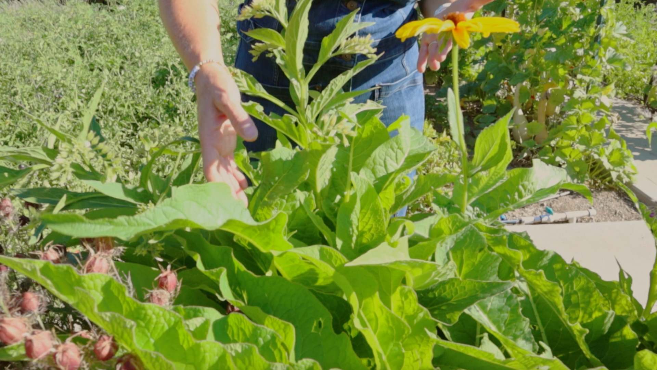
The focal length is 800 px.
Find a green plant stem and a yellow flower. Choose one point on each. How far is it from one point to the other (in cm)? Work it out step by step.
Green plant stem: at (460, 128), depth: about 94.3 cm
Yellow flower: at (458, 27), depth: about 93.4 cm
Offset in the image plane: about 11.7 cm
Depth offset = 94.3 - 93.4 = 0.9 cm
Straight-line distance = sqrt(offset in the image plane^2 + depth offset^2) = sqrt(11.7^2 + 0.9^2) = 11.7 cm
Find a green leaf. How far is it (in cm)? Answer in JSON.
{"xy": [181, 216], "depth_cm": 78.6}
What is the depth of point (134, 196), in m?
0.938
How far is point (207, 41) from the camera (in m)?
1.209
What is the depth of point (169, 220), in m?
0.776
